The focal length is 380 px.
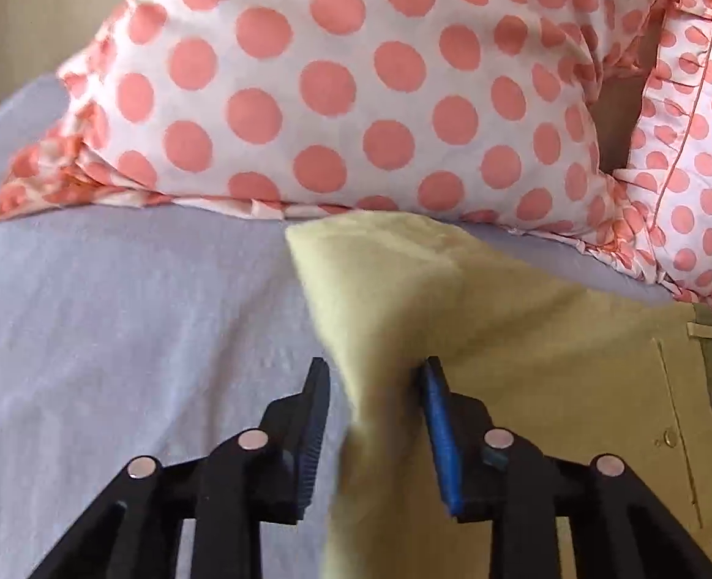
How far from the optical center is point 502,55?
0.589 ft

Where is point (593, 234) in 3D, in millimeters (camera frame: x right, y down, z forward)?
(197, -44, 267)

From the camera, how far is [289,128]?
171 mm

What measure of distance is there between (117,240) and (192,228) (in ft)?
0.138

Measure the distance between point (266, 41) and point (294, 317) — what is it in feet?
0.439

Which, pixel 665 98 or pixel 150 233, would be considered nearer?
pixel 150 233

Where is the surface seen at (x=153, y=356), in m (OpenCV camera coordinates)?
(-0.084, 0.028, 0.139)

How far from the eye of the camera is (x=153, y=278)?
0.160 m

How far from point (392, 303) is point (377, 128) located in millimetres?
101

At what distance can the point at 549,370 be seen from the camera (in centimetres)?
15.4

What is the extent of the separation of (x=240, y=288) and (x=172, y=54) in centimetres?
12.5

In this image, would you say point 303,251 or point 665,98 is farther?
point 665,98

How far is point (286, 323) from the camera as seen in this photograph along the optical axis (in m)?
0.167

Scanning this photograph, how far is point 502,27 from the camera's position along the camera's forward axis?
173 mm

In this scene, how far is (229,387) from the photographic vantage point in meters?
0.142

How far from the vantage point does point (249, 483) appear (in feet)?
0.221

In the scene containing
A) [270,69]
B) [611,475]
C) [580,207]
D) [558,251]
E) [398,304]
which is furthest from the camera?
[558,251]

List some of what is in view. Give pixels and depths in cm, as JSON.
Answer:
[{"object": "pants", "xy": [530, 367], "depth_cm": 15.2}, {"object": "big pillow", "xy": [377, 61], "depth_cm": 16.4}, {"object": "bed", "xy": [101, 337], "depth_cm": 13.6}]
